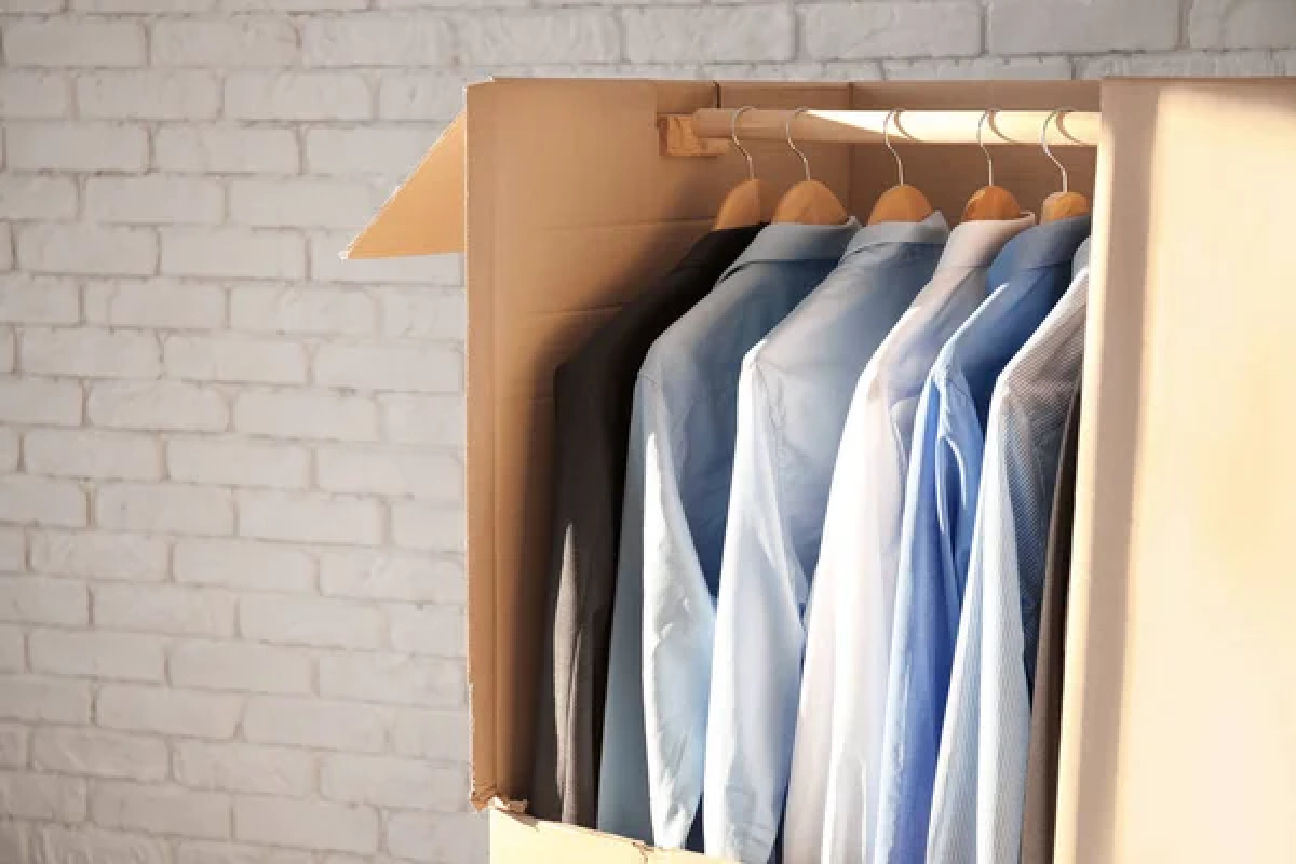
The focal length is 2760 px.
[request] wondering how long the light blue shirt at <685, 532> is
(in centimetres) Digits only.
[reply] 74
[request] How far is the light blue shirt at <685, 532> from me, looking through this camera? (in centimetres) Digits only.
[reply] 322
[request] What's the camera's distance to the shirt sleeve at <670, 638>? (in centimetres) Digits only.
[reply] 323
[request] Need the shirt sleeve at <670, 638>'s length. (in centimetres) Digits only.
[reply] 54
